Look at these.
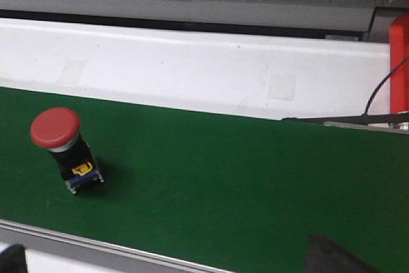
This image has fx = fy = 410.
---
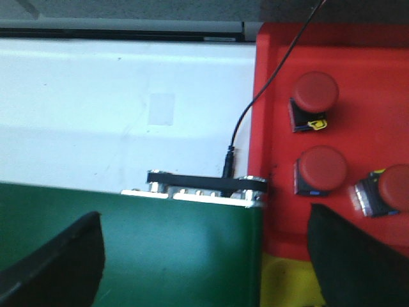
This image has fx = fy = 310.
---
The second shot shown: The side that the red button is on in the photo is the right.
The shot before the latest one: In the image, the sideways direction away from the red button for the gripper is right.
